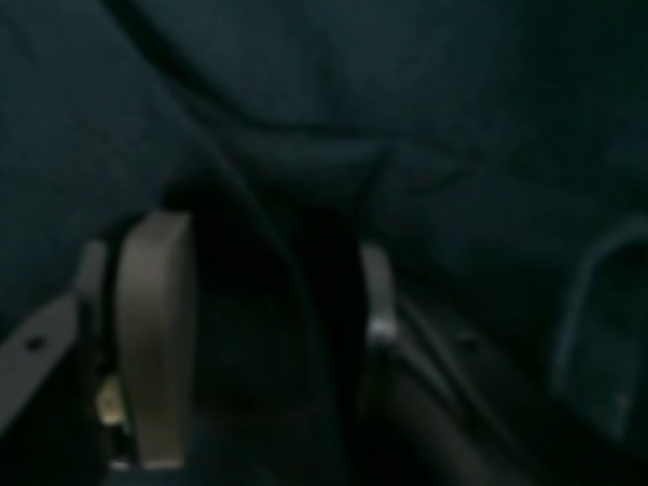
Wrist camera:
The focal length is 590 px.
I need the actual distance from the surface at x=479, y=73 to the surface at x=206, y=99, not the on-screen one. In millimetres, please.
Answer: Best guess: 55 millimetres.
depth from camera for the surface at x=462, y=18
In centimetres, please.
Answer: The surface at x=462, y=18 sits about 11.7 centimetres away.
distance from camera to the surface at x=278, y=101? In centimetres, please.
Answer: The surface at x=278, y=101 sits about 12.6 centimetres away.
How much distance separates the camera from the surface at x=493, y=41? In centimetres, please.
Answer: 11.6 centimetres from the camera.
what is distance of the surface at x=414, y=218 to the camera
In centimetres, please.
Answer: 11.6 centimetres.
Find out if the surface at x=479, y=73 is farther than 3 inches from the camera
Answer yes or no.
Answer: yes
